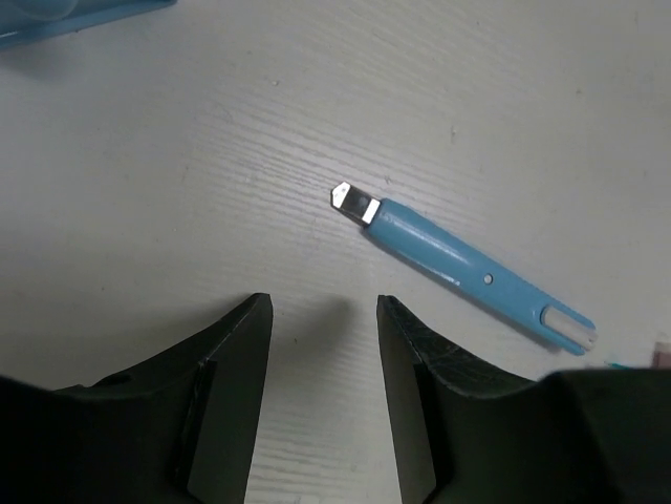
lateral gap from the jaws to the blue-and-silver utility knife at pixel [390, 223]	2.6 cm right
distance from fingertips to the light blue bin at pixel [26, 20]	12.4 cm
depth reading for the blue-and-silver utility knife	16.0 cm
